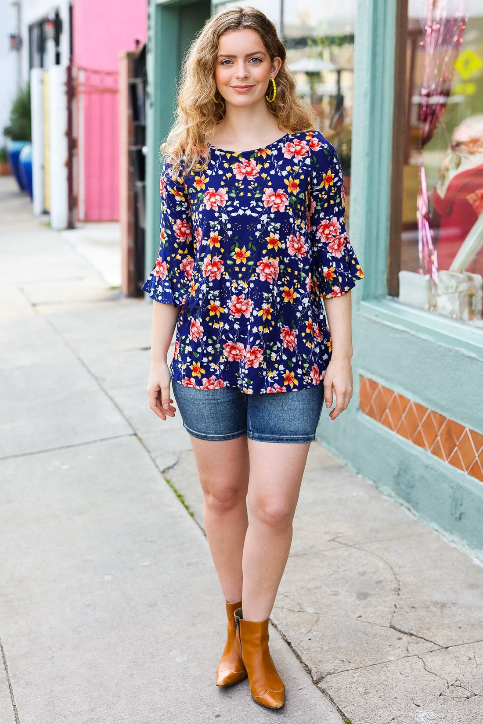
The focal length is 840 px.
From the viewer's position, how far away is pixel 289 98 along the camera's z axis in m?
2.32

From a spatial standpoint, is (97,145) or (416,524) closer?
(416,524)

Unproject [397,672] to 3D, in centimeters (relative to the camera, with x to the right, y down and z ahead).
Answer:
(49, 99, 265)

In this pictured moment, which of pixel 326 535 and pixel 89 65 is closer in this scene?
pixel 326 535

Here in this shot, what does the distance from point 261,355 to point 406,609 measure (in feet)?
4.27

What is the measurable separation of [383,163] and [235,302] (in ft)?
6.61

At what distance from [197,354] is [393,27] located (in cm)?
230

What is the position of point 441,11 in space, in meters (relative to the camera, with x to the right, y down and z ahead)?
(0.91, -1.60, 3.82)

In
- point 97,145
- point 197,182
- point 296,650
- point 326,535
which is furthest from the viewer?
point 97,145

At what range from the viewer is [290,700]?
2.54 metres

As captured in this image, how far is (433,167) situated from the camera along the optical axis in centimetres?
400

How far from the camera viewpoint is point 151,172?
7.54 meters

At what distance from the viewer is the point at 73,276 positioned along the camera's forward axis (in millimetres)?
9414

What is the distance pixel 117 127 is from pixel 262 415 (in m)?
11.7

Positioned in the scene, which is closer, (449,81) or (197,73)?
(197,73)

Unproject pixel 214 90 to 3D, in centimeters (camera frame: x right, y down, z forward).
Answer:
(-7, -75, 230)

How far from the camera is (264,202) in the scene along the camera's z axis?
220 cm

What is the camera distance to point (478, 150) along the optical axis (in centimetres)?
377

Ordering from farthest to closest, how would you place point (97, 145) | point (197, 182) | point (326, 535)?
point (97, 145)
point (326, 535)
point (197, 182)

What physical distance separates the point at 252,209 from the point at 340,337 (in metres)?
0.44

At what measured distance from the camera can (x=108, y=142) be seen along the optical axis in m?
13.2

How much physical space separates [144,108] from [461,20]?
15.1 feet

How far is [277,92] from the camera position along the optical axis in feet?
7.59
